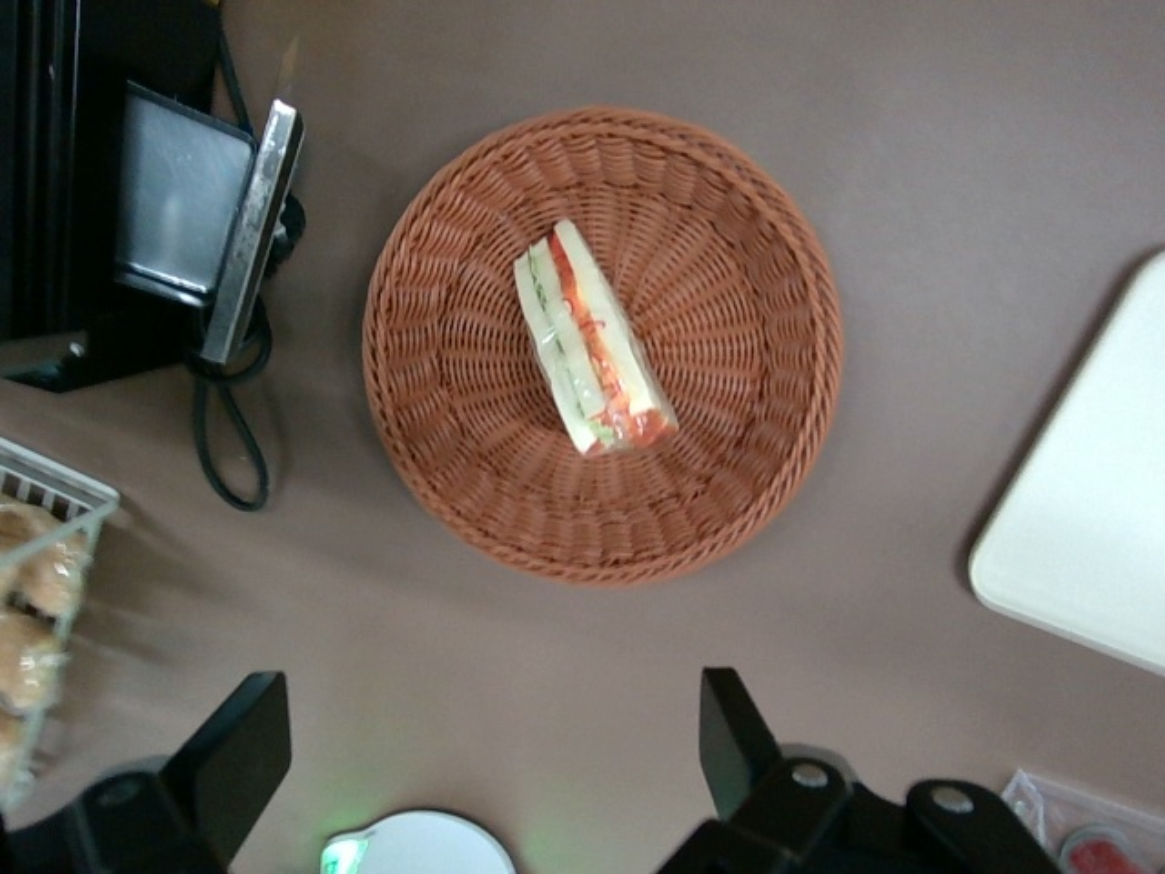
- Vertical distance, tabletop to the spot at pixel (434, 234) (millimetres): 43
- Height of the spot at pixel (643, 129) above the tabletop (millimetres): 56
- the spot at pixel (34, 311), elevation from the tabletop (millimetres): 137
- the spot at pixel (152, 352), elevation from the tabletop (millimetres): 52
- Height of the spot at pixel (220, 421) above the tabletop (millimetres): 0
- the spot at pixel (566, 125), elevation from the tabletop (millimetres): 54
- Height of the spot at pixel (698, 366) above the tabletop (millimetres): 19
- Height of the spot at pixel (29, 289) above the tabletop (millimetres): 139
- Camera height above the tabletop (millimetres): 482
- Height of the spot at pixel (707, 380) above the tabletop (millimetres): 17
